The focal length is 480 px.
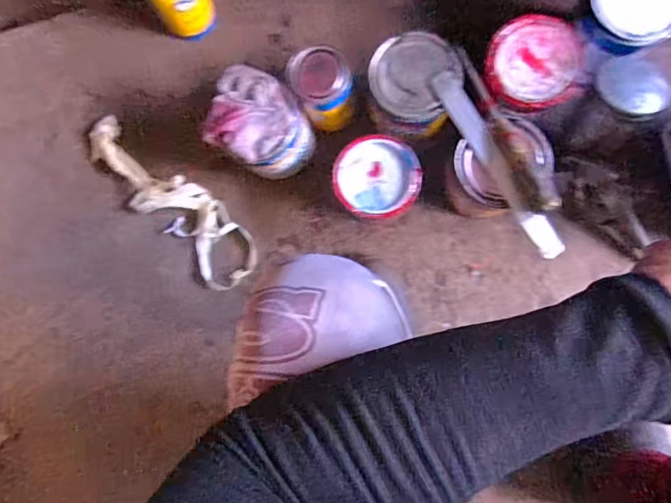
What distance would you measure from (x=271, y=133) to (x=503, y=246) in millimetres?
350

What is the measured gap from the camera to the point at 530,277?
0.666 metres

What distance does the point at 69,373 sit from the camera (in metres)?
0.756

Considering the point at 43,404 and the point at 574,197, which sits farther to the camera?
the point at 43,404

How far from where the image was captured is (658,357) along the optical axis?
0.197m

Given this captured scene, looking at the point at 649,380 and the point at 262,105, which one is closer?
the point at 649,380

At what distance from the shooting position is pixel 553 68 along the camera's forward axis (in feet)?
1.815

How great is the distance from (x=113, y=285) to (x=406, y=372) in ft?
2.021

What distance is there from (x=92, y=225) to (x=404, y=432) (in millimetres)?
641

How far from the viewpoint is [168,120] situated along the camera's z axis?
77.4 cm

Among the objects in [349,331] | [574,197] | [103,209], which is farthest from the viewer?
[103,209]

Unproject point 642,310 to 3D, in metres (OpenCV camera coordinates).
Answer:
(0.130, 0.025, 0.204)

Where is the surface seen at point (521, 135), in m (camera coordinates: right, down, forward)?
(0.207, -0.129, 0.536)

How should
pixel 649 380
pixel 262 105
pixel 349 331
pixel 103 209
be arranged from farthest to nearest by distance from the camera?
pixel 103 209
pixel 262 105
pixel 349 331
pixel 649 380

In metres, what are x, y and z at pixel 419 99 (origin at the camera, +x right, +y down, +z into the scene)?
(0.097, -0.175, 0.555)

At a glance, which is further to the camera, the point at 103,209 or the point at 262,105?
the point at 103,209

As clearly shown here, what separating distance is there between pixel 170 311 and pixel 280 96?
0.363m

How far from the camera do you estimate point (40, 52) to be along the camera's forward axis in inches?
28.99

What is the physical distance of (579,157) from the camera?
1.981ft

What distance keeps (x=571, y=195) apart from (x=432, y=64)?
0.822 feet

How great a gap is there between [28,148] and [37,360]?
334 mm

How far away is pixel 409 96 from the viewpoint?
556 millimetres

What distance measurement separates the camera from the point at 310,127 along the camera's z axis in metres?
0.647
